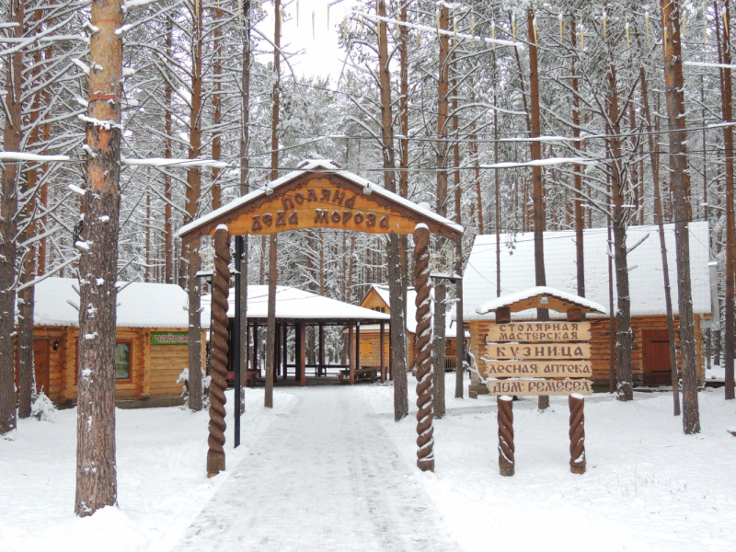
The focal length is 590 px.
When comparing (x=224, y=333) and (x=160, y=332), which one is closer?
(x=224, y=333)

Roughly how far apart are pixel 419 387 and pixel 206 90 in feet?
39.7

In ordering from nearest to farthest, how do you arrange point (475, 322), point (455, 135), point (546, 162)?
point (546, 162)
point (455, 135)
point (475, 322)

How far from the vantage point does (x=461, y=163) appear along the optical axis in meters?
24.1

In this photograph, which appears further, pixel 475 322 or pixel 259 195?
pixel 475 322

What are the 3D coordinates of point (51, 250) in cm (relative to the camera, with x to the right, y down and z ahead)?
(-1837, -147, 3428)

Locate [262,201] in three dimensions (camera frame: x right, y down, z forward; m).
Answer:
(-1.78, -1.25, 10.00)

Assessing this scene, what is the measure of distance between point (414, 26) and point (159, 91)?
13.9 meters

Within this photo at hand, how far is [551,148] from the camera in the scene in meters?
26.2

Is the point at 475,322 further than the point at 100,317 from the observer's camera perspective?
Yes

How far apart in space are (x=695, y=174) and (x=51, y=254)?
42.0m

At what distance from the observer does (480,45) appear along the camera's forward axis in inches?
659

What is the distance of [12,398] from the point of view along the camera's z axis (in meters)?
12.2

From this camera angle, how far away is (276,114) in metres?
18.5

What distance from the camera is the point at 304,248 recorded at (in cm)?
3681

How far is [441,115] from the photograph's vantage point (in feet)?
47.3

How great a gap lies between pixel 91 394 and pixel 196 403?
979 cm

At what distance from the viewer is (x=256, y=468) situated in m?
9.68

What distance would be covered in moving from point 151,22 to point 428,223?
12986mm

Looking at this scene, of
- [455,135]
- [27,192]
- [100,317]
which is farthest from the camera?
[455,135]

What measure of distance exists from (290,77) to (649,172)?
3027 centimetres

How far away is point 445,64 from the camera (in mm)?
14938

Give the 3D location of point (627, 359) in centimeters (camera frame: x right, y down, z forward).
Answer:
(744, 238, 1692)
